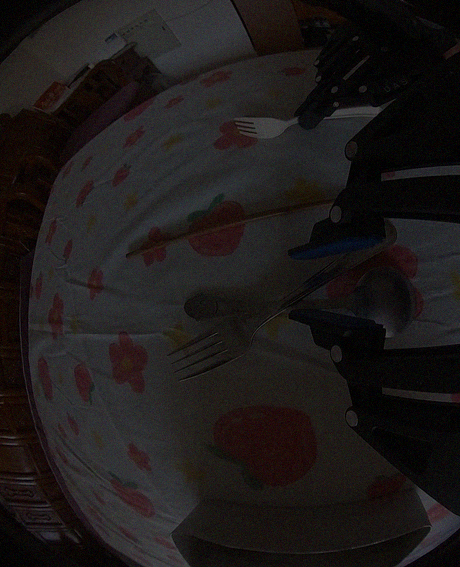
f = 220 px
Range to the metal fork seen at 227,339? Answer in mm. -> It's roughly 142 mm from the lens.
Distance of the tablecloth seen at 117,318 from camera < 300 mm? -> yep
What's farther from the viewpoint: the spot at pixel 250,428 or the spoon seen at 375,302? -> The spot at pixel 250,428, I'd say.
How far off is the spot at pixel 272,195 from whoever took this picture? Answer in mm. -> The camera is 150 mm from the spot at pixel 272,195.
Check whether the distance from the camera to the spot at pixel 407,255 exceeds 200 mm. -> nope
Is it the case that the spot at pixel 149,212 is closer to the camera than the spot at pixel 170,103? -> yep
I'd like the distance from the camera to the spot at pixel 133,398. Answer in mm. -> 161 mm from the camera.
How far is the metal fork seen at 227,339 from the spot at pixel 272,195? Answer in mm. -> My estimate is 107 mm.
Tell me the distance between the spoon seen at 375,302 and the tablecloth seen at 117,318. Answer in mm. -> 207 mm or so.
